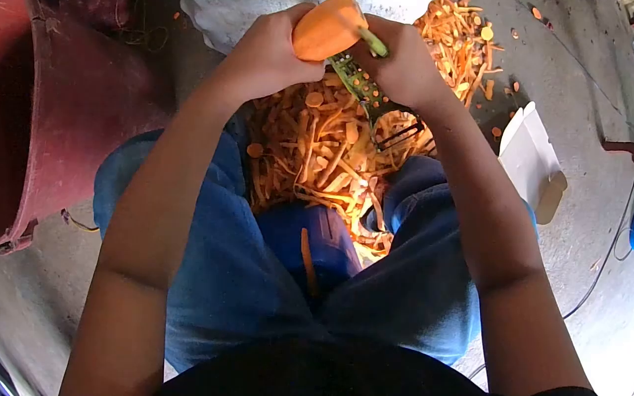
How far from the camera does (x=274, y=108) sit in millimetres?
739

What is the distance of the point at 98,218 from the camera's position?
28.5 centimetres

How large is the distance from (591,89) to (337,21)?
4.052 ft

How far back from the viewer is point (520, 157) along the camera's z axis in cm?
78.1

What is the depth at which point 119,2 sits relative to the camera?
0.587 m

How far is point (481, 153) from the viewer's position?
0.809 feet

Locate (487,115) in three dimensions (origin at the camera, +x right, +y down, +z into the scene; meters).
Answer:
(0.511, -0.234, 0.785)

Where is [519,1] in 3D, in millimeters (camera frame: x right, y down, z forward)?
(700, -648, 703)

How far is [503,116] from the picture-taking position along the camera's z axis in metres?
0.784

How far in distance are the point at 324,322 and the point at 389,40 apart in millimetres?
373

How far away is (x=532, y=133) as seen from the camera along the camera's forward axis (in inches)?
30.95

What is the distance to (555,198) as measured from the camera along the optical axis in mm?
787

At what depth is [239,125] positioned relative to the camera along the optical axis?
706mm

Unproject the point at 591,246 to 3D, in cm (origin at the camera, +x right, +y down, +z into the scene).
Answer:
(117.4, 25.4, 89.5)

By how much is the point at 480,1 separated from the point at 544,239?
2.820 feet

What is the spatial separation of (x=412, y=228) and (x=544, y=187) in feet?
2.430
